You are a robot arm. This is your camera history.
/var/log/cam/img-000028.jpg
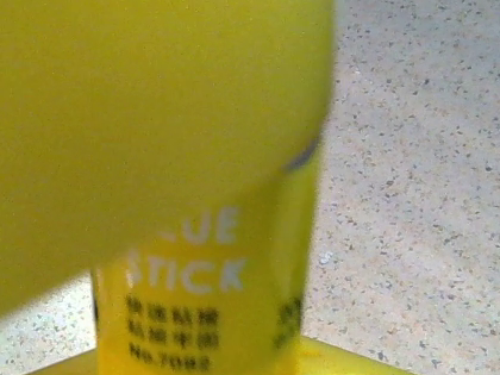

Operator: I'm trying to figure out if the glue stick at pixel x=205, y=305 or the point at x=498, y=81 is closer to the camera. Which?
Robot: the glue stick at pixel x=205, y=305
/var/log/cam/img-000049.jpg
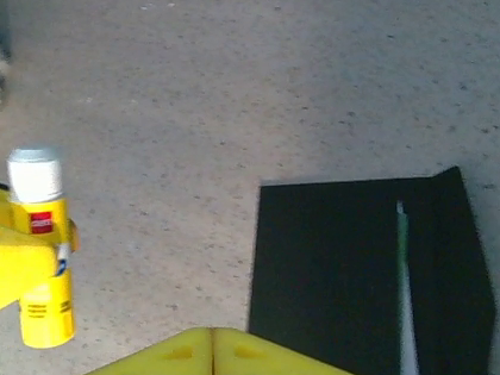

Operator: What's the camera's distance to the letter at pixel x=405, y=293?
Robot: approx. 31.0 cm
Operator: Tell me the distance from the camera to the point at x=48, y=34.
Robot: approx. 56.8 cm
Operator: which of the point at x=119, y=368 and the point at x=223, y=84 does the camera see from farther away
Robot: the point at x=223, y=84
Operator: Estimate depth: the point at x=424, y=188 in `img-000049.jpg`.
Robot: approx. 32.6 cm
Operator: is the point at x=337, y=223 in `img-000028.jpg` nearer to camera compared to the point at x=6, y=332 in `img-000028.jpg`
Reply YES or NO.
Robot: YES
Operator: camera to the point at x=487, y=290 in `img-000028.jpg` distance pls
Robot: approx. 30.3 cm
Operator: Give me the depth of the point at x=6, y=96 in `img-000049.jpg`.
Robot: approx. 56.5 cm
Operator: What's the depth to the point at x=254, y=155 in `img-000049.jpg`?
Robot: approx. 38.9 cm
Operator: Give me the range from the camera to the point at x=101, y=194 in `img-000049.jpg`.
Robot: approx. 44.6 cm
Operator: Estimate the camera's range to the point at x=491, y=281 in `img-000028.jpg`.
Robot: approx. 30.4 cm
